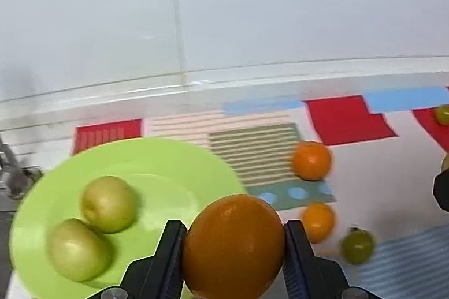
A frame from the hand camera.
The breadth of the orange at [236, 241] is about 36mm.
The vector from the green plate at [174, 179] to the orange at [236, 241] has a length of 252mm.
